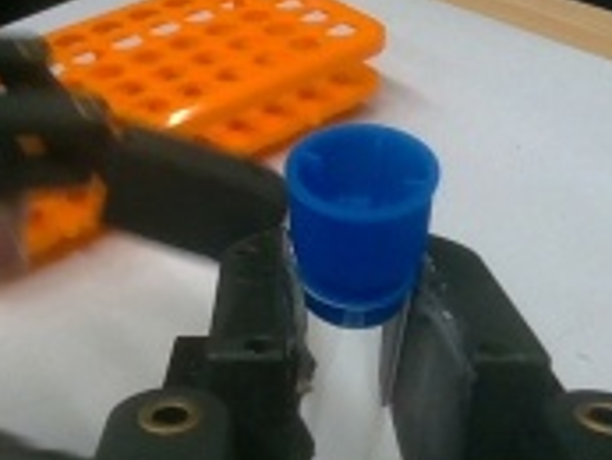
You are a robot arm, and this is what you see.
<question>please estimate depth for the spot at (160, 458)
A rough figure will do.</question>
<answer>62 millimeters.</answer>
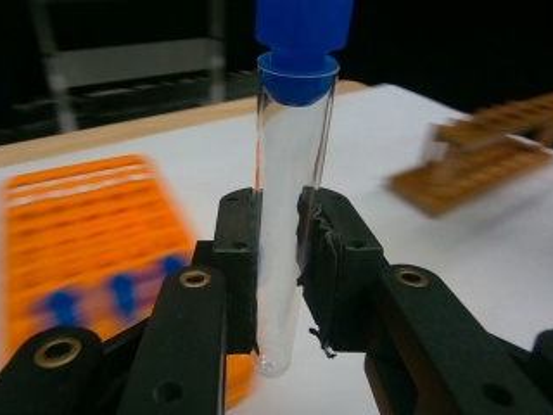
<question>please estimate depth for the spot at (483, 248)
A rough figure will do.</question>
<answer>366 millimeters.</answer>
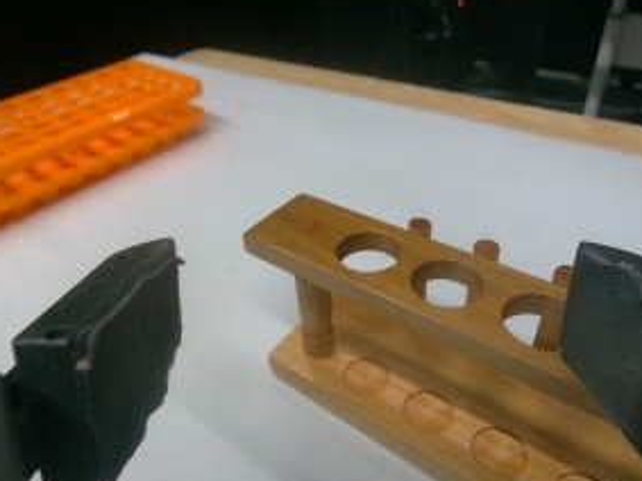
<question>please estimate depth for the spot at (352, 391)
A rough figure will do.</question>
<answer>208 millimeters.</answer>
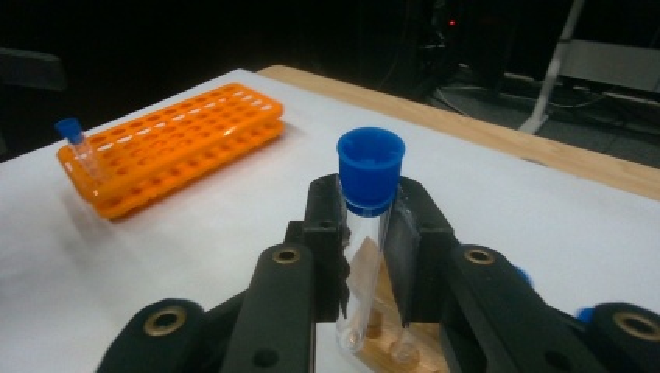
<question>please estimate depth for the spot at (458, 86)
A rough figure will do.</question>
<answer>2009 millimeters.</answer>
